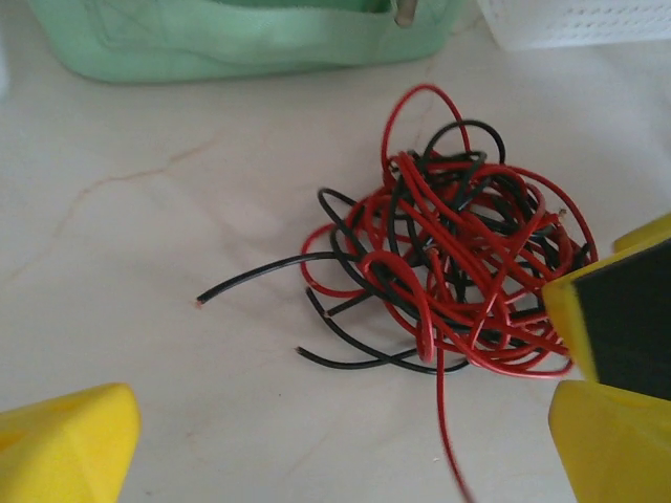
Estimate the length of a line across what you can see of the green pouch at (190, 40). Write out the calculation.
Real size ≈ 22.4 cm
Edges: (50, 40), (445, 40)
Apparent size = 445 - 50 = 395 px
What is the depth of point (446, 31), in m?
0.260
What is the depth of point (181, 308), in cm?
19.4
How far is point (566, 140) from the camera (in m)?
0.278
